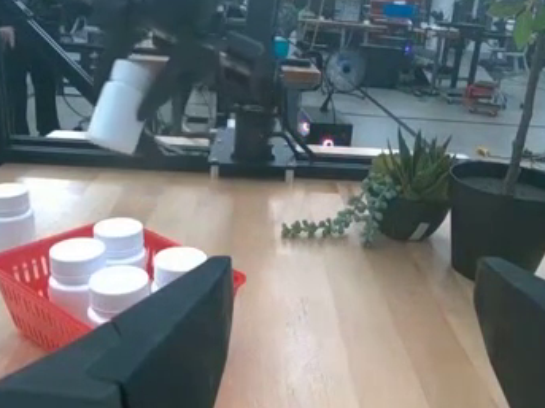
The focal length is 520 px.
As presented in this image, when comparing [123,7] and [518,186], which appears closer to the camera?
[123,7]

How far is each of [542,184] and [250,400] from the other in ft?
1.160

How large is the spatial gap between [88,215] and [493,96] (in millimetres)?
4564

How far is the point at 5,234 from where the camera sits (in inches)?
17.89

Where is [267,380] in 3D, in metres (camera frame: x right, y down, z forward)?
(-0.003, 0.119, 0.348)

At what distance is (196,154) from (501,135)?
3625 millimetres

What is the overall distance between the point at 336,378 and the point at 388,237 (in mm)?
247

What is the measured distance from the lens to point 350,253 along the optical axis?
0.530m

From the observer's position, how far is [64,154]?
2.432ft

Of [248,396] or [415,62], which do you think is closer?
[248,396]

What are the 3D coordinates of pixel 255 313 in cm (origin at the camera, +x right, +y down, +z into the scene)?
(-1.4, 9.0, 42.2)

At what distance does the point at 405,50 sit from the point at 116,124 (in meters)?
4.354

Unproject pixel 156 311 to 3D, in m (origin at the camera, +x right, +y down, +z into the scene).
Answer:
(-0.017, 0.016, 0.079)

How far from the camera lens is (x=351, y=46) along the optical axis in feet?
14.150

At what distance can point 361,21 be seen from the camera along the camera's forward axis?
426.6cm

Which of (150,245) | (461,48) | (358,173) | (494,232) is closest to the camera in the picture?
(150,245)

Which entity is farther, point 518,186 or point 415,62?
point 415,62

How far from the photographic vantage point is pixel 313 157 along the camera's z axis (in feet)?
2.529

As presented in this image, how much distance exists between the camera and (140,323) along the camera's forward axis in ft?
0.247

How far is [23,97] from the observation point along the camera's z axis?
0.752 m

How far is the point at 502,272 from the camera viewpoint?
0.091 meters

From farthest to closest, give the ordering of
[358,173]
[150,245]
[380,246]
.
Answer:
[358,173], [380,246], [150,245]

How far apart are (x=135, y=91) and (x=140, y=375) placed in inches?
15.23
